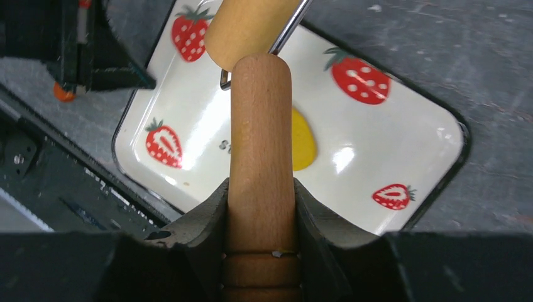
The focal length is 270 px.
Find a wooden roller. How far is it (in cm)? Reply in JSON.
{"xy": [259, 275], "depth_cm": 9.2}
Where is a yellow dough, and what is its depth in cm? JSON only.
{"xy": [304, 144], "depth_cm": 30.5}
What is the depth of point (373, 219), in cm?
31.1
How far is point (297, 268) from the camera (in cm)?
9.8
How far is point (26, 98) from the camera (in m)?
0.373
